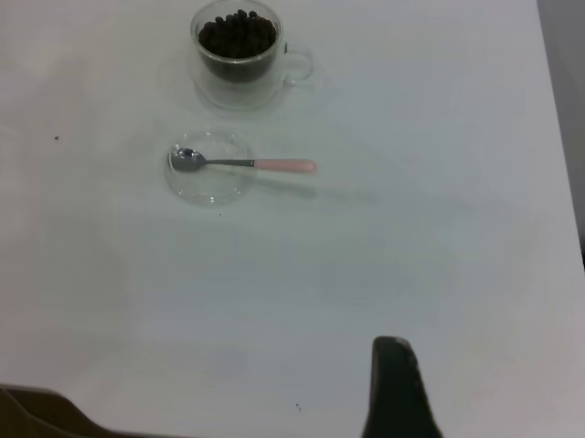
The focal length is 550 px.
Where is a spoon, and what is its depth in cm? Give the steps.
Pixel: (186, 160)
Opposite edges: (171, 160), (309, 160)
Span in the image = 309 - 171 = 138 px
True span ~ 13.4 cm
Depth = focal length * true span / span in the image = 550 * 13.4 / 138 = 53.4 cm
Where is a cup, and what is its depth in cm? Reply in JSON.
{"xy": [234, 84], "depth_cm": 56.3}
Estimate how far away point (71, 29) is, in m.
0.615
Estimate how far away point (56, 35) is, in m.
0.610
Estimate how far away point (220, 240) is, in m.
0.507
